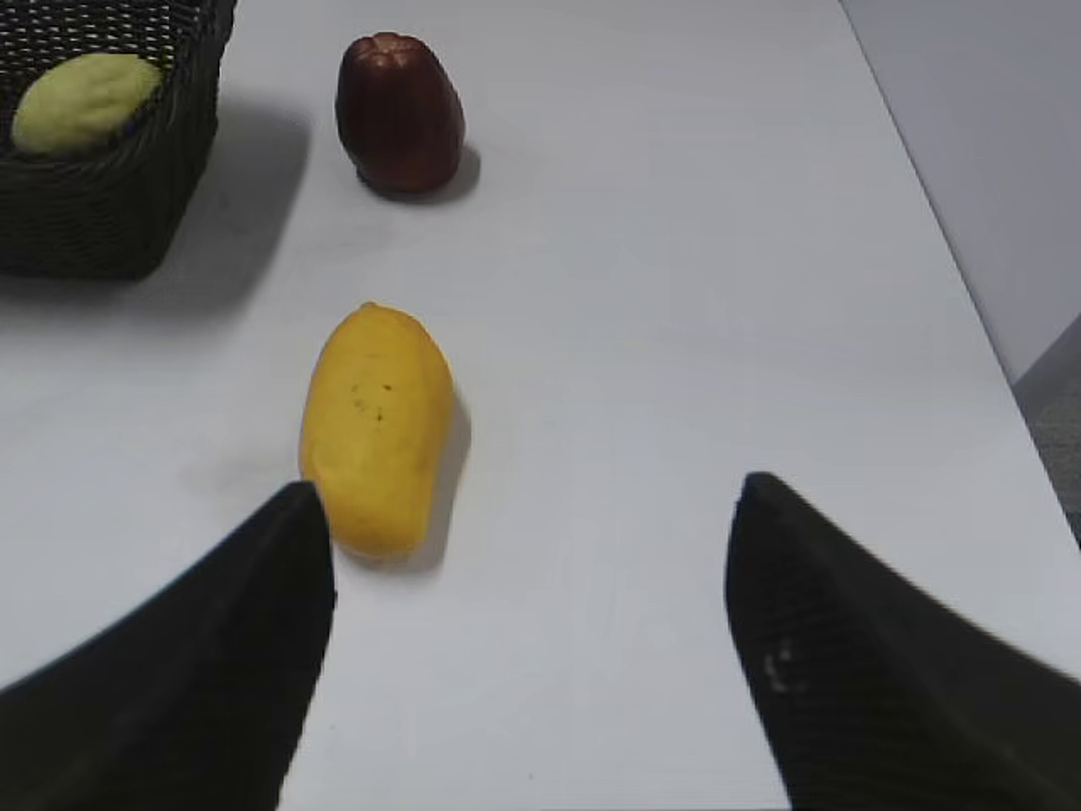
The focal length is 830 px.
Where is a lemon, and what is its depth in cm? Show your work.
Position in the image: (83, 102)
Endpoints: (15, 143), (149, 63)
Apparent size = √((149 - 15)² + (143 - 63)²) = 156 px
Actual size ≈ 8.5 cm
Distance = focal length · actual size / apparent size = 830 · 8.5 / 156 = 45.2 cm
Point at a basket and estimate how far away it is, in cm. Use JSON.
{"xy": [119, 220], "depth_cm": 40.9}
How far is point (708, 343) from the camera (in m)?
0.429
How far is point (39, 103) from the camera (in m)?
0.454
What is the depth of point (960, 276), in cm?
46.0
